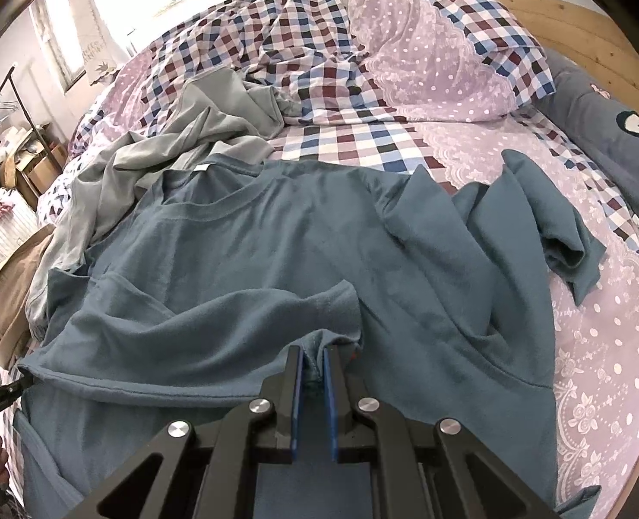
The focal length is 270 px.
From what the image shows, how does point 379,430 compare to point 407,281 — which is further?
point 407,281

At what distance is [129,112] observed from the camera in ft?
1.65

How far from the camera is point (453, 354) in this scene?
0.13m

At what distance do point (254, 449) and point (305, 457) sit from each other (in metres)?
0.08

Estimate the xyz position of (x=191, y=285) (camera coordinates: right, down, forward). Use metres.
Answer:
(-0.106, 0.020, 0.202)

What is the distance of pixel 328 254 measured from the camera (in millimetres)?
203

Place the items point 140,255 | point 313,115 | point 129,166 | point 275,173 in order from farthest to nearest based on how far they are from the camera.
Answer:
point 313,115 → point 129,166 → point 275,173 → point 140,255

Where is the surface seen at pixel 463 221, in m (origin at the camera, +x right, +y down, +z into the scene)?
(0.107, -0.031, 0.177)

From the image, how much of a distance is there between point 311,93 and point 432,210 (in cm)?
37.1

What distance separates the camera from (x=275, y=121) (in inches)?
15.73

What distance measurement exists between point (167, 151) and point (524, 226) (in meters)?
0.47

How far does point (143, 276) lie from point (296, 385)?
0.19 metres

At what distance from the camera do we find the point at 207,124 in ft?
1.20

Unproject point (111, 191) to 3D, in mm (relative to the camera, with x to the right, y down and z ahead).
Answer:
(-341, -124, 330)

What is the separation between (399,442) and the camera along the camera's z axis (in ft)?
0.18

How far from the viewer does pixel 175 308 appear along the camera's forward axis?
0.616ft

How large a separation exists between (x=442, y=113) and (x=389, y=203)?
0.939ft

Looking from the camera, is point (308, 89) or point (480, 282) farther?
point (308, 89)

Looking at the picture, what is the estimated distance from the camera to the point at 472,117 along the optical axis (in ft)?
1.12

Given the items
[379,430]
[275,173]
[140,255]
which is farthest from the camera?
[275,173]

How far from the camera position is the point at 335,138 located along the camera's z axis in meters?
0.35

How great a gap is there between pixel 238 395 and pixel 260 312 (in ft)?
0.18

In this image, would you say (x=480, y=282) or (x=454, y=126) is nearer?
(x=480, y=282)
